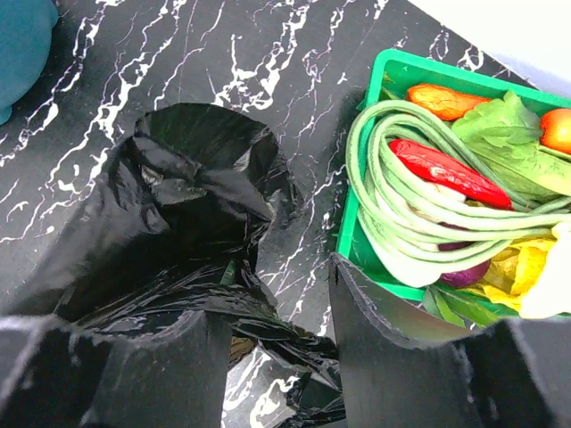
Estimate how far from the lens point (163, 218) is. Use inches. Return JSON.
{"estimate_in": 4.8}
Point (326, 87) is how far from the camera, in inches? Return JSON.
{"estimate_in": 16.1}
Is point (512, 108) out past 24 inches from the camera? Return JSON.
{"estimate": false}
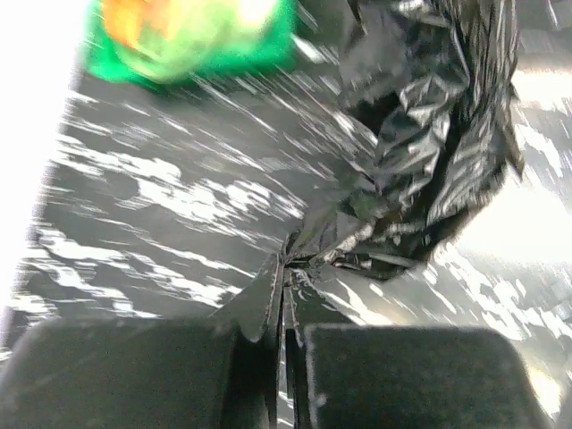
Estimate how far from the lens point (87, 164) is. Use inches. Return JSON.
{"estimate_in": 19.1}
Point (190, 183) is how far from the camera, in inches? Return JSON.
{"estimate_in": 17.4}
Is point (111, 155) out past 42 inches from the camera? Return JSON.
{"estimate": false}
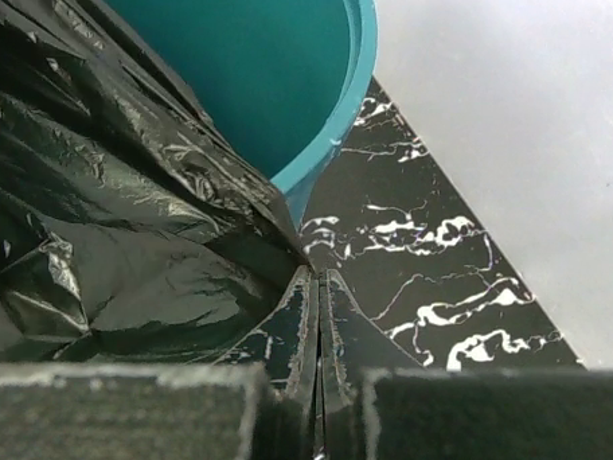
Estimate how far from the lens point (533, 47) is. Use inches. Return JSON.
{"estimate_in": 14.7}
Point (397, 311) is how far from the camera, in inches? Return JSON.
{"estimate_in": 4.3}
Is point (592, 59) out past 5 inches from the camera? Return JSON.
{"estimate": true}
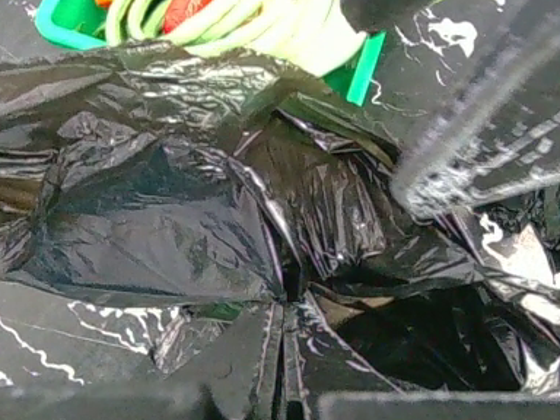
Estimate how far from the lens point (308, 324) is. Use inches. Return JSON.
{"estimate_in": 4.3}
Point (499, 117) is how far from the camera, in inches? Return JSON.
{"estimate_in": 3.3}
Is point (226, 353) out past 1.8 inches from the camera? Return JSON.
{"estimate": true}
